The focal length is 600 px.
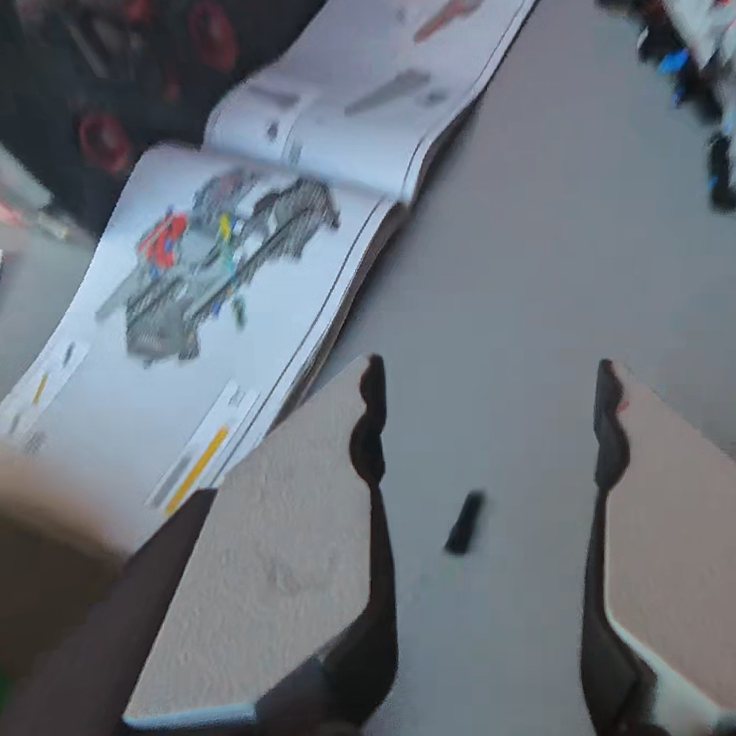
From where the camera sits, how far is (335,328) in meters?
0.275

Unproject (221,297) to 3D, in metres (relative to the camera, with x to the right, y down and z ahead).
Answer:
(-0.060, -0.030, 0.293)

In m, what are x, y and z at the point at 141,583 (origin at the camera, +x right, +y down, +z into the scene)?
(-0.027, 0.028, 0.083)

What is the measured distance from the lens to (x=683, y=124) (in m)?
0.283

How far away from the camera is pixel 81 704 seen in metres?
0.068

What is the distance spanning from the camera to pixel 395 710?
0.637 feet

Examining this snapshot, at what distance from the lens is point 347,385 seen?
12.2cm

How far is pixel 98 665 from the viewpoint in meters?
0.072

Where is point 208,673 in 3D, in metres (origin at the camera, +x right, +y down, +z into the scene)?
(-0.017, 0.034, 0.069)

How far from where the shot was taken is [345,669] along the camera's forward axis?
0.223ft

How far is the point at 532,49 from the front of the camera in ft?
1.111

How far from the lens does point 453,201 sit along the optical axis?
0.979ft
